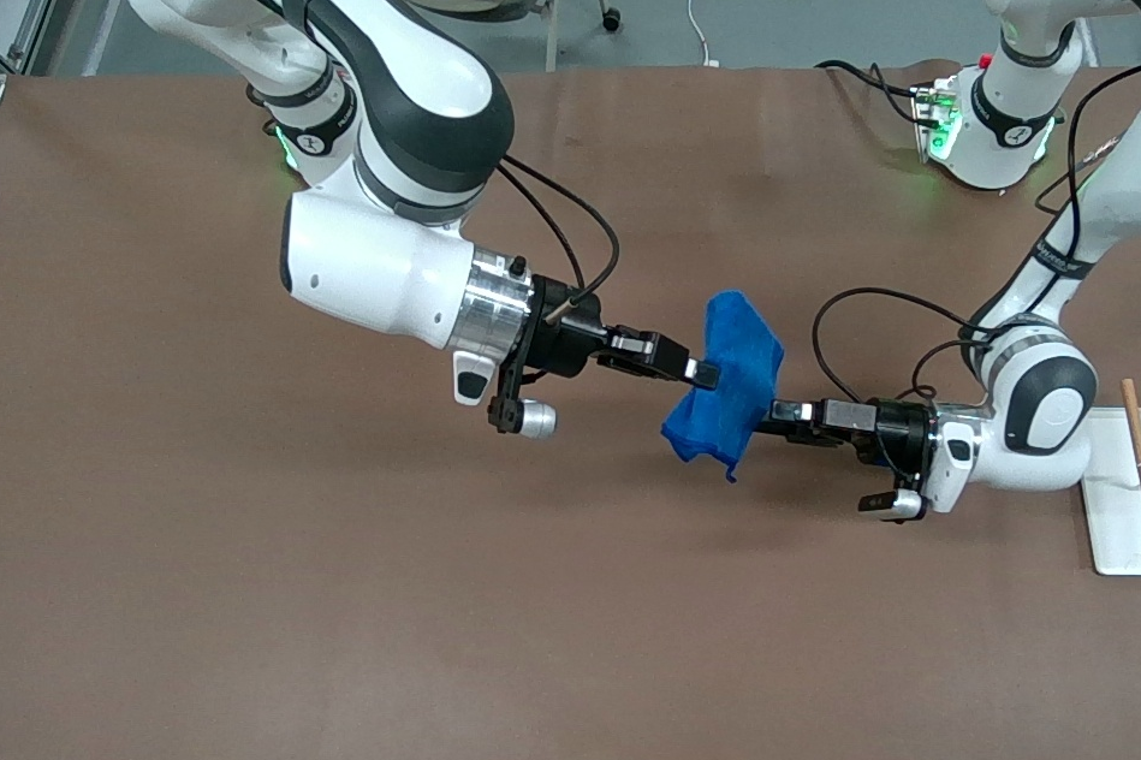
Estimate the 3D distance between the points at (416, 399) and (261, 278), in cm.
34.5
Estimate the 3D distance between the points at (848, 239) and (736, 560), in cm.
55.1
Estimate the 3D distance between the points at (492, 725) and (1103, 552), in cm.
85.0
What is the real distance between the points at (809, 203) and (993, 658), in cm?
74.2
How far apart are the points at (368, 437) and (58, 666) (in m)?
0.493
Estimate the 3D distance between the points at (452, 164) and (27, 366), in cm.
107.7
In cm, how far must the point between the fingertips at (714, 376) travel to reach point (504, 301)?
21.2
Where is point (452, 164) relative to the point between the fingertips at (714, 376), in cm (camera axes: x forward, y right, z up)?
-18.4, -19.0, 13.1
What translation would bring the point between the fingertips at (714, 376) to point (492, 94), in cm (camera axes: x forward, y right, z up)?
-17.8, -16.4, 18.0
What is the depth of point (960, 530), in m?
1.084
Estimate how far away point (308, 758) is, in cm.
99.8
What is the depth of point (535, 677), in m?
1.031
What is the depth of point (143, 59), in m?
2.534
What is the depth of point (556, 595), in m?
1.067
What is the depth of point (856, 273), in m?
1.234
